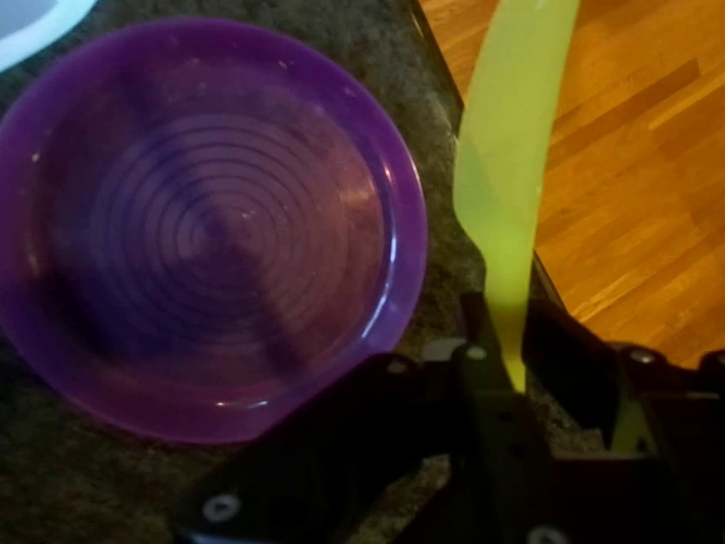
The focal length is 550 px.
Query: Compare the depth of the purple plate at pixel (x=229, y=227) and the yellow-green knife at pixel (x=513, y=152); which is closer to the camera?
[1] the purple plate
[2] the yellow-green knife
Result: 2
Query: is the point at (x=492, y=384) nearer to camera compared to the point at (x=501, y=301)
[1] No
[2] Yes
Result: 2
Query: the depth at the point at (x=11, y=441)?
[1] 7.5 inches
[2] 10.6 inches
[3] 5.3 inches
[4] 3.7 inches
Result: 2
Query: Report the point-to-point distance between the purple plate at pixel (x=229, y=227) and the yellow-green knife at pixel (x=513, y=152).
[1] 6.3 inches
[2] 4.5 inches
Result: 1
Query: how much farther is the point at (x=643, y=131) compared to the point at (x=686, y=387)
[1] 22.2 inches
[2] 42.3 inches
Result: 2
Query: Compute the depth of the point at (x=602, y=230) in camera coordinates.
[1] 26.1 inches
[2] 88.0 inches
[3] 14.2 inches
[4] 48.0 inches
Result: 4
